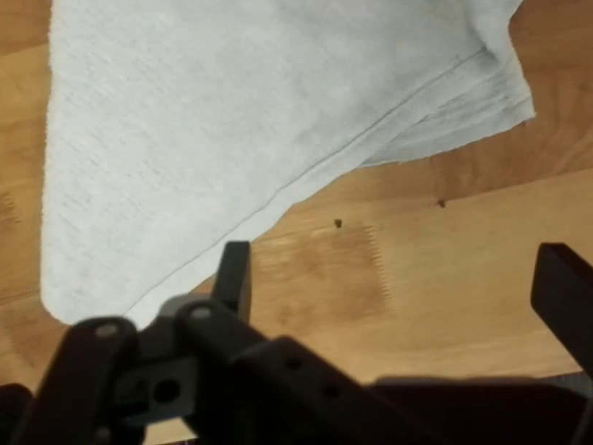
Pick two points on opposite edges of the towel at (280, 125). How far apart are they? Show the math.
True size: about 27.1 cm
Edge pixels: (47, 125), (515, 125)
Size in pixels = 515 - 47 = 468 px
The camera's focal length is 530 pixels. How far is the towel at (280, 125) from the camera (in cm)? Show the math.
Depth = focal length * true size / size in pixels = 530 * 27.1 / 468 = 30.7 cm
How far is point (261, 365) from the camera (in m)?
0.090
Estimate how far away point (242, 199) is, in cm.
33.0
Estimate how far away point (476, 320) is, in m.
0.363
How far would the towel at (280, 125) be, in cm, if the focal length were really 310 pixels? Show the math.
Depth = focal length * true size / size in pixels = 310 * 27.1 / 468 = 18.0 cm
